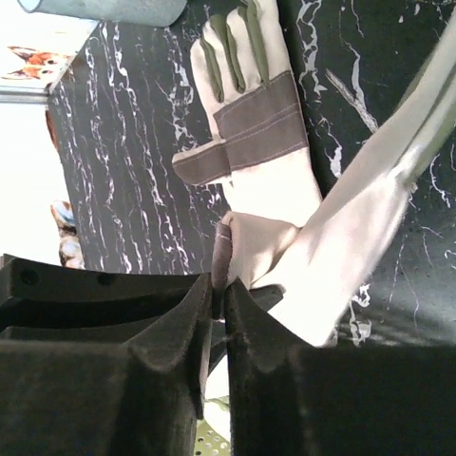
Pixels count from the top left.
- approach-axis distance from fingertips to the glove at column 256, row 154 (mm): 238
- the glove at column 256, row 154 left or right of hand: right
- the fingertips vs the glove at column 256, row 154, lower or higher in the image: lower
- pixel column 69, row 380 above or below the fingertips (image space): below
